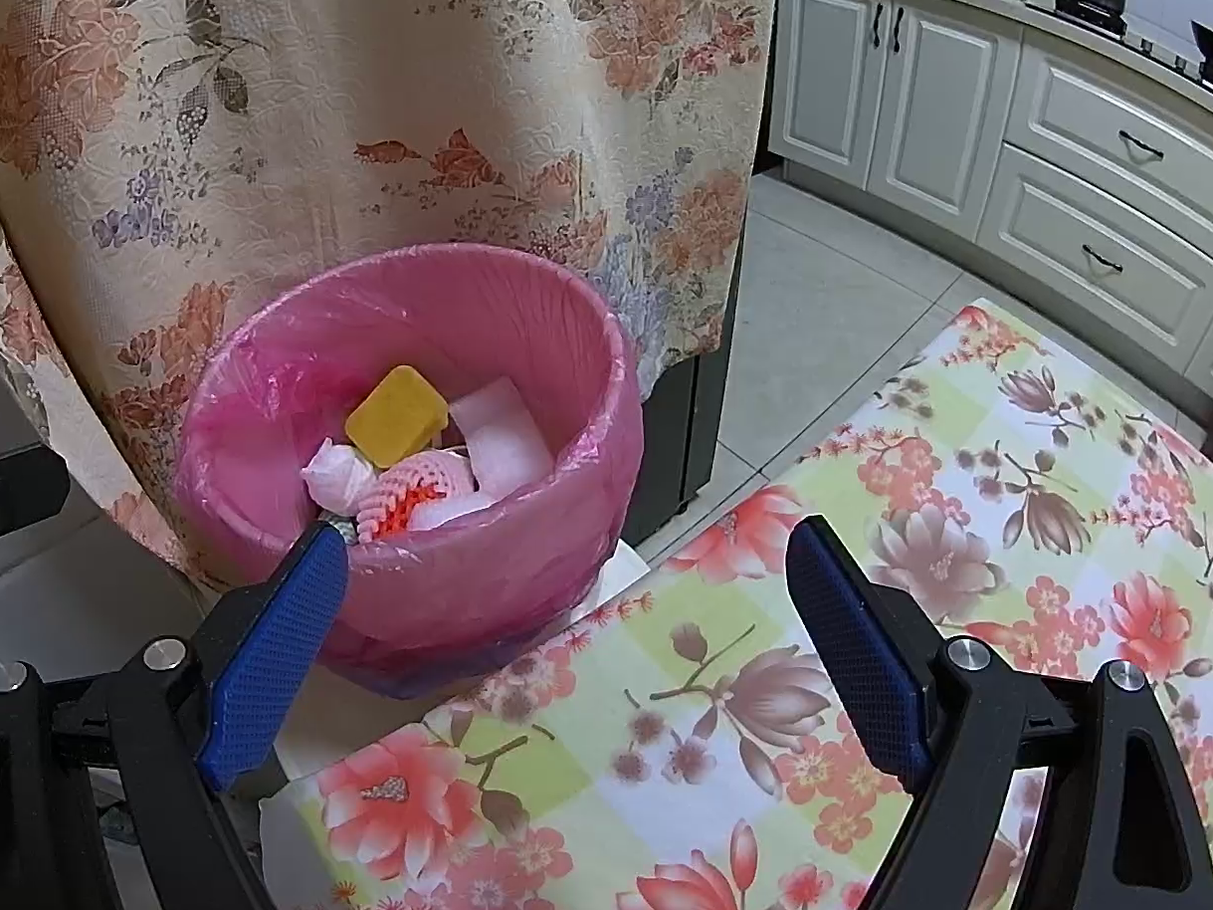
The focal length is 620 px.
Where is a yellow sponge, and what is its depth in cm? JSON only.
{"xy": [400, 416], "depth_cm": 42.1}
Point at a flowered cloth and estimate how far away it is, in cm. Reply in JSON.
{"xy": [660, 803], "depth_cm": 20.7}
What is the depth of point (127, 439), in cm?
30.2
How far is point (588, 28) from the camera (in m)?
0.400
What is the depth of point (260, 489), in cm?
33.1
